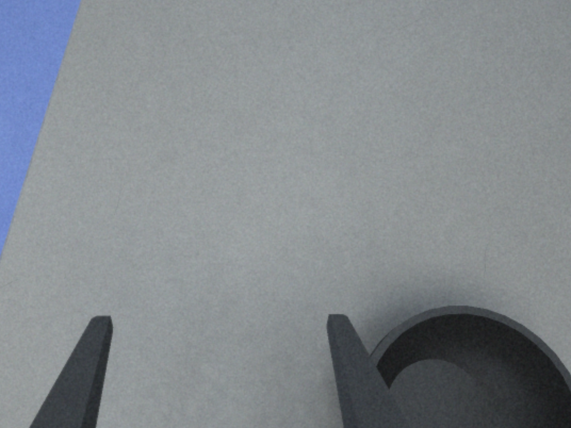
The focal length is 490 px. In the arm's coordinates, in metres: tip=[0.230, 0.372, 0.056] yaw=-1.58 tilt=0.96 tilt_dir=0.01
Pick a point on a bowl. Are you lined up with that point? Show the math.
Bowl: pixel (479, 387)
Going straight down, the gripper lands at: (223, 330)
Offset right in the image: about 0.108 m
Offset up in the image: about -0.024 m
Image right, in the arm's axes = (cos(yaw), sin(yaw)) = (cos(-1.58), sin(-1.58)) = (-0.009, -1.000)
Image up, in the arm's axes = (-sin(yaw), cos(yaw)) = (1.000, -0.009)
Move = offset right * image right + offset up * image up = 0.108 * (-0.009, -1.000) + (-0.024) * (1.000, -0.009) = (-0.025, -0.108) m
Goal = tip + move = (0.230, 0.372) + (-0.025, -0.108) = (0.205, 0.264) m
Length of the move = sqrt((-0.025)^2 + (-0.108)^2) = 0.111 m
Lined up (within 0.02 m)? 0.111 >= 0.02, so no
